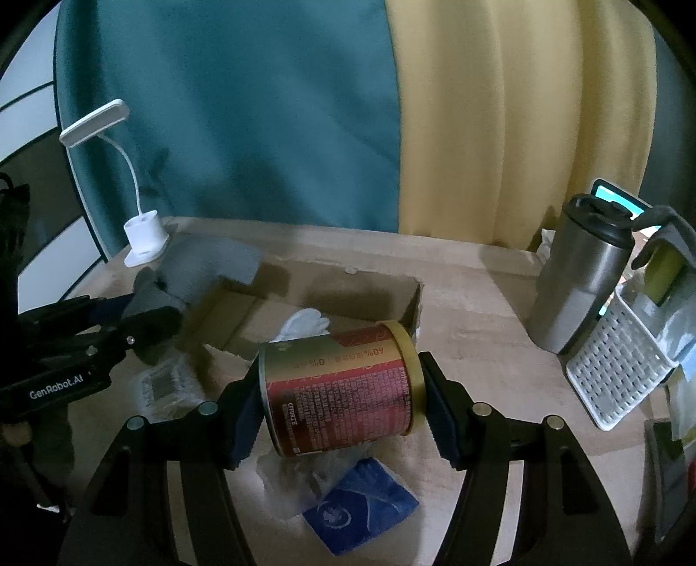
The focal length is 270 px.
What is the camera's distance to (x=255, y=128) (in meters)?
0.362

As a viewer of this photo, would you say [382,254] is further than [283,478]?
Yes

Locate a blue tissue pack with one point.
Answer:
(361, 514)

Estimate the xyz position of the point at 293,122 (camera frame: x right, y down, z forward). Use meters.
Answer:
(-0.079, -0.240, 0.346)

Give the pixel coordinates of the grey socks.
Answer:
(205, 266)

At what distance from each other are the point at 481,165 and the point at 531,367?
0.875 feet

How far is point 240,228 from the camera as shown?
0.497 m

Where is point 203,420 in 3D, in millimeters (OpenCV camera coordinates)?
(-44, 42, 66)

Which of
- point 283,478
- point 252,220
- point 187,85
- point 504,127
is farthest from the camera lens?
point 252,220

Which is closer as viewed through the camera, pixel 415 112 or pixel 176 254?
pixel 176 254

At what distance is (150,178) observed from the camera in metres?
0.470

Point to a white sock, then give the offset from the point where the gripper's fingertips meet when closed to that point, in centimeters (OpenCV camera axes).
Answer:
[305,325], offset (-4.0, 0.3, 12.0)

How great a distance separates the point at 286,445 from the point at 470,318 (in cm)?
26.5

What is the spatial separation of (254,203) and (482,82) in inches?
17.28

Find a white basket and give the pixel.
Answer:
(627, 366)

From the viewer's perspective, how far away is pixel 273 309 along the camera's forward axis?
310 millimetres

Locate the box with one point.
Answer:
(409,305)

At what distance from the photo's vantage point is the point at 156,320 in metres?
0.131

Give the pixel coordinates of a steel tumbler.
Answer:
[579,279]

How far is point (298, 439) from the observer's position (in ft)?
0.284

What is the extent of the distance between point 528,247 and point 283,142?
0.459 m

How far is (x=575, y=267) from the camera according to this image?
0.573 feet

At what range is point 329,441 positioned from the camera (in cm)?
8.9
